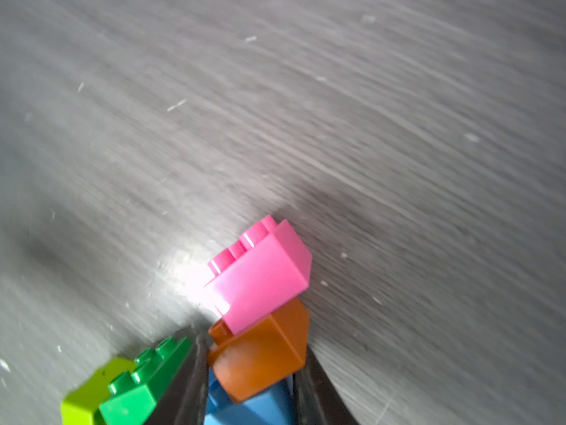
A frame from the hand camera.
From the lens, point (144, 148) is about 4.4 inches away.
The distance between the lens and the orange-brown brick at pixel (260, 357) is 3.0 inches.
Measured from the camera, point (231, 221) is 4.3 inches away.
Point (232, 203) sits 4.2 inches from the camera.
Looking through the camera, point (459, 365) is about 3.9 inches away.
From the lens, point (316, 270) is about 4.1 inches away.
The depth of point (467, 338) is 3.8 inches.
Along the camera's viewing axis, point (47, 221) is 5.1 inches out.
